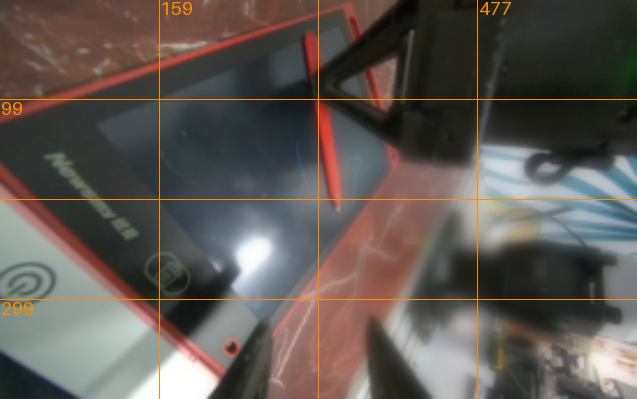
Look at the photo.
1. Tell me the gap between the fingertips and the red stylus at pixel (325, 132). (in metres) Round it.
0.12
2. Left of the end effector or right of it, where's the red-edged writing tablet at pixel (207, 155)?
left
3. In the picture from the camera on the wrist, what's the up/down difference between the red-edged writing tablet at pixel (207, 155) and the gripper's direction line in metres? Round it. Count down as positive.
-0.06
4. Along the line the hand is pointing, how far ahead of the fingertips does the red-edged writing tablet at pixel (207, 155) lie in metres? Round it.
0.05
